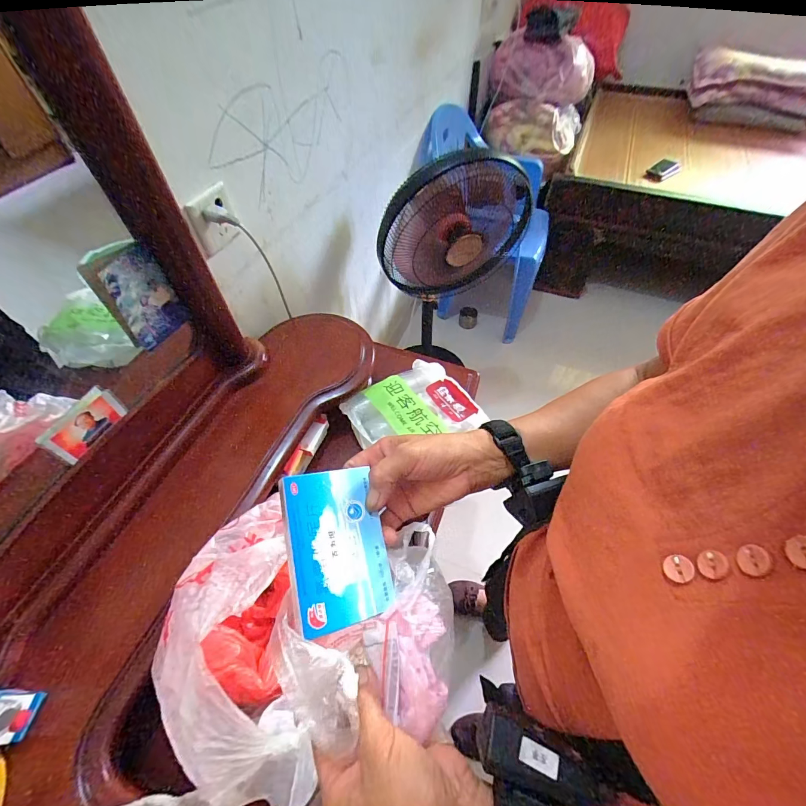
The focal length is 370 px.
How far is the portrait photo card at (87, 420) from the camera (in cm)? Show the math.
Edges: (53, 454), (113, 396)
True span ≈ 10.7 cm
Apparent span = √((113 − 53)² + (454 − 396)²) = 83 px
Depth = focal length × true span ÷ apparent span = 370 × 10.7 ÷ 83 = 47.7 cm
